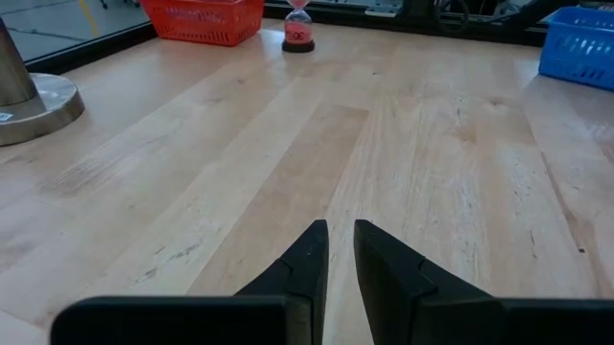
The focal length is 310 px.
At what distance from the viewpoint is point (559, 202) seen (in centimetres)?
19.9

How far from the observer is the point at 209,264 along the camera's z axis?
160mm

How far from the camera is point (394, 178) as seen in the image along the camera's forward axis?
0.707ft

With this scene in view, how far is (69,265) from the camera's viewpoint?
0.158 metres

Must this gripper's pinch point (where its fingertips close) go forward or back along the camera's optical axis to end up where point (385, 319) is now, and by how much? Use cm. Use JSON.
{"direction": "back", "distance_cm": 3.5}

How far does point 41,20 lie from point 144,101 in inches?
172.64

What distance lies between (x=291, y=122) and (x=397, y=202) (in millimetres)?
123

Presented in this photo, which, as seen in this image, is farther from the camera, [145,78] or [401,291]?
[145,78]

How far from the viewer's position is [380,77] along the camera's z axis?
35.3 centimetres

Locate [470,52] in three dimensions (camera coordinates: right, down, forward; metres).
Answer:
(0.223, -0.171, 0.426)

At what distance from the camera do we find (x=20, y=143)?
243 millimetres

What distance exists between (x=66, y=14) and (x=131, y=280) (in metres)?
4.729

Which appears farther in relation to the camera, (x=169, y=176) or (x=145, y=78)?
(x=145, y=78)

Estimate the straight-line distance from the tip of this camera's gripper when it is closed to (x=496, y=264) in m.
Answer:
0.106

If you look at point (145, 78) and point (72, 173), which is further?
point (145, 78)

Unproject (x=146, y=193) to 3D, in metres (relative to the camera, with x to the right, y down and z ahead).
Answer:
(-0.106, 0.011, 0.201)

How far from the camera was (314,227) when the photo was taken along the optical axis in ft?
0.318

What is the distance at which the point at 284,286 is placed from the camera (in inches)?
2.43

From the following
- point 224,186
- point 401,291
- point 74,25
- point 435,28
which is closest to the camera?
point 401,291

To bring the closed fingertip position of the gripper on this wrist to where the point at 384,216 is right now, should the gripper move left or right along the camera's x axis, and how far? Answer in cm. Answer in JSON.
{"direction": "right", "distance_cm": 3.5}

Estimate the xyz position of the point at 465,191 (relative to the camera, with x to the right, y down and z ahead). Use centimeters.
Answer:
(10.4, 1.0, 20.7)

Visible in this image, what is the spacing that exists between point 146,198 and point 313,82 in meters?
0.213

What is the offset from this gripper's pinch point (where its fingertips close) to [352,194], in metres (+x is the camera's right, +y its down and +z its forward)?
(0.018, -0.007, 0.093)

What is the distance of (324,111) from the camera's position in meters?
0.289

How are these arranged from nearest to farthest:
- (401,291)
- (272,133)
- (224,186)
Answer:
(401,291), (224,186), (272,133)

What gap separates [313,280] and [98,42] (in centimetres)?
45.8

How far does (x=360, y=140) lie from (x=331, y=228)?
9.7 cm
